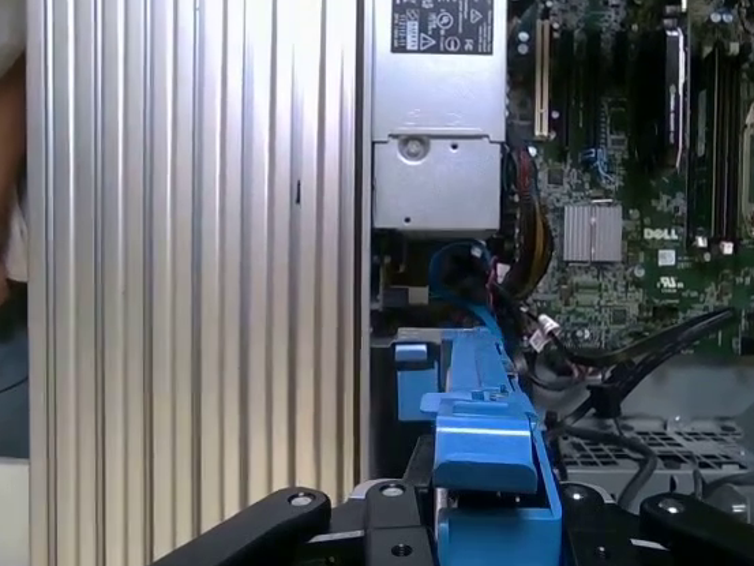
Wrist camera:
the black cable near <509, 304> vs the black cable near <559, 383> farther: black cable near <559, 383>
